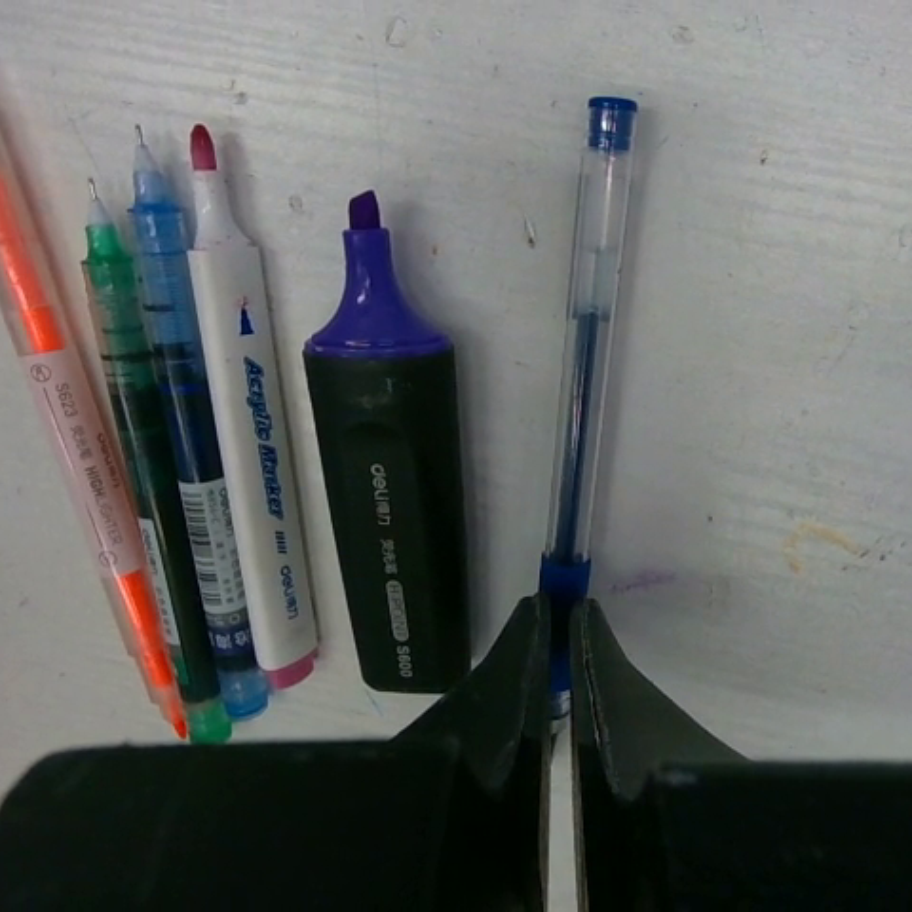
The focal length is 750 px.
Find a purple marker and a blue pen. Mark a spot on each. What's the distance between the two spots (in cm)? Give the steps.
Purple marker: at (380, 361), depth ≈ 12.9 cm
Blue pen: at (168, 308), depth ≈ 13.8 cm
Difference in the image plane ≈ 4.4 cm
Depth difference = 13.8 − 12.9 = 0.9 cm
Distance = √(difference in the image plane² + depth difference²) = √(4.4² + 0.9²) = 4.5 cm
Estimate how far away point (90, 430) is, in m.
0.15
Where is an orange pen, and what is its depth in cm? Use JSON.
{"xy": [8, 238], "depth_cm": 13.7}
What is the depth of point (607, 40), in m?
0.12
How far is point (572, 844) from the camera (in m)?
0.18
